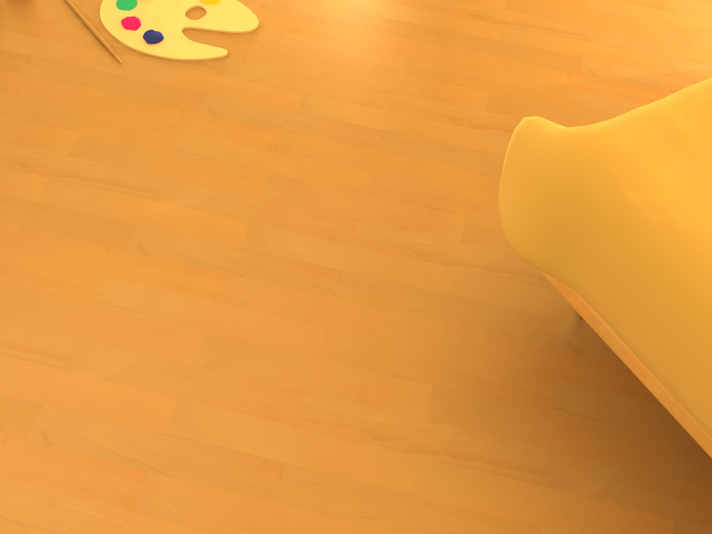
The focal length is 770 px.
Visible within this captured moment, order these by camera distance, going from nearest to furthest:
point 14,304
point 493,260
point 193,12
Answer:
point 14,304, point 493,260, point 193,12

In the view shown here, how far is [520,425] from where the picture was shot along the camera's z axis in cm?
126

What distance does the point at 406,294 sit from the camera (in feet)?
4.61

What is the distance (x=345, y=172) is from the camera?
158 centimetres

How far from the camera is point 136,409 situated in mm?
1228

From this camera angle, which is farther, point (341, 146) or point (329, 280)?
point (341, 146)

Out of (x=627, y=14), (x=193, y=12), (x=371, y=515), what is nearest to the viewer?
(x=371, y=515)

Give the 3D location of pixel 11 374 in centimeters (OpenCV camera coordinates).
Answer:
(-56, 17, 125)

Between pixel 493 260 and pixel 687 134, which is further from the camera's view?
pixel 493 260

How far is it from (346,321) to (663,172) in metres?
0.58

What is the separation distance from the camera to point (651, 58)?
1.88 meters

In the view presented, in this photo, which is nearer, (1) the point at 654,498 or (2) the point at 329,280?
(1) the point at 654,498

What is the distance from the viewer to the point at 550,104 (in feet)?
5.75

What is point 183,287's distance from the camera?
1379 mm

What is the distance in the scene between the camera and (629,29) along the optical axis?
195 cm

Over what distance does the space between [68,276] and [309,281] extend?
43 centimetres

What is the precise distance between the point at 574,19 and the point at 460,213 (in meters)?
0.75

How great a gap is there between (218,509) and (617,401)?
0.68 m

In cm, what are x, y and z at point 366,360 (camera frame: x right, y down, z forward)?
(2, 16, 131)

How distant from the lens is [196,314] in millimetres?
1347

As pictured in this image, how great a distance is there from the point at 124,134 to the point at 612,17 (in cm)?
124

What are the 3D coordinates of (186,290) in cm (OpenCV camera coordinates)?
(-30, 4, 138)

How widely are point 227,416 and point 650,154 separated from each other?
74 cm
